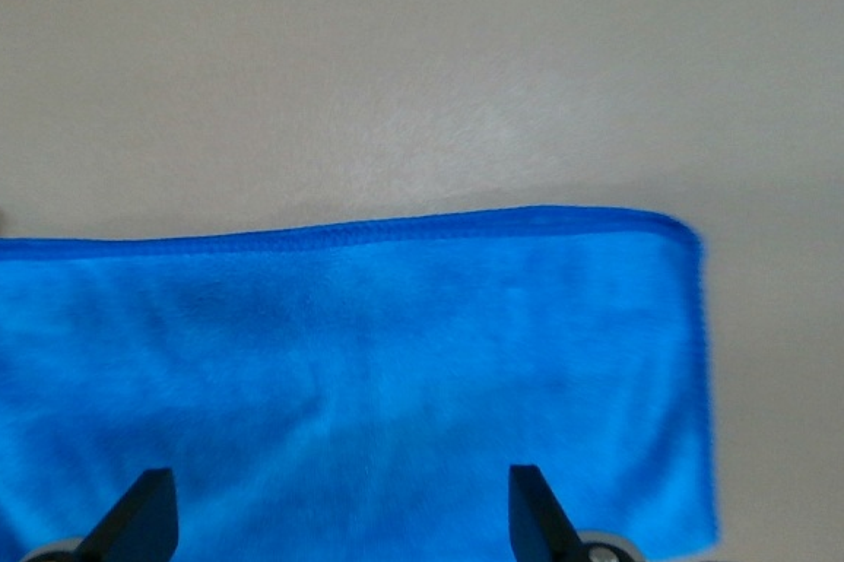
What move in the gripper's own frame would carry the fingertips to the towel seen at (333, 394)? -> 0.007 m to the left / 0.004 m up / 0.063 m forward
